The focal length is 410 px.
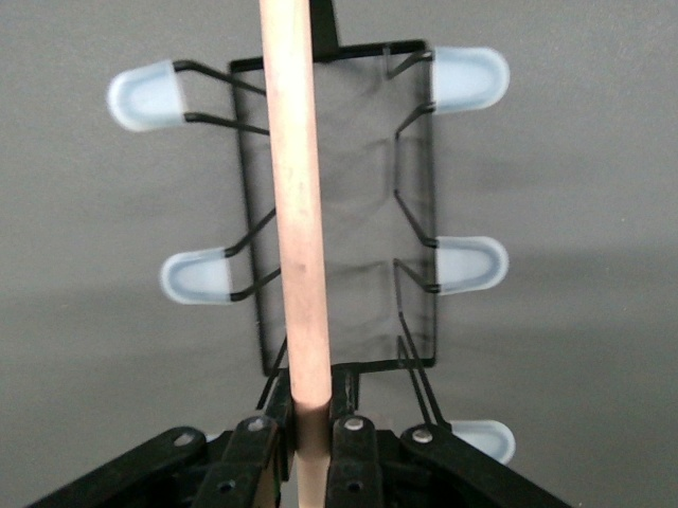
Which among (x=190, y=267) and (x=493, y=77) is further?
(x=190, y=267)

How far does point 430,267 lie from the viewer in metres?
0.304

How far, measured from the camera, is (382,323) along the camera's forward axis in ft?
1.032

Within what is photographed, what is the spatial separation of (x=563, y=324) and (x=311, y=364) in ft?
0.828

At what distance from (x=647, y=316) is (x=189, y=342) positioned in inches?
13.89

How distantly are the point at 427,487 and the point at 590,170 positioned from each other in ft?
0.870

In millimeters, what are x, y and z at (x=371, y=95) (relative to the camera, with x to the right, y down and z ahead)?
(20, -111, 280)

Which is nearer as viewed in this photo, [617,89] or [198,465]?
[198,465]

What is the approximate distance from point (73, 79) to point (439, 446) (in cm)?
32.8

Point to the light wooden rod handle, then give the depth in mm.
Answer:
(298, 212), 120 mm

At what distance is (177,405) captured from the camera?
0.337 m

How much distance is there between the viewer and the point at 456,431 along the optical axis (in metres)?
0.155

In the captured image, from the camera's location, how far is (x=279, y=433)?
0.120 meters

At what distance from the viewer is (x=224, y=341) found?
32.3cm

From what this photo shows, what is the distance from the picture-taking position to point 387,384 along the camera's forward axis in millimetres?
325

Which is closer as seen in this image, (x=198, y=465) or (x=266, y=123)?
(x=198, y=465)

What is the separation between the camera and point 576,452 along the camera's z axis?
33.3 centimetres

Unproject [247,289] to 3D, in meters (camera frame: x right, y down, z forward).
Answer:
(-0.072, 0.023, 0.310)
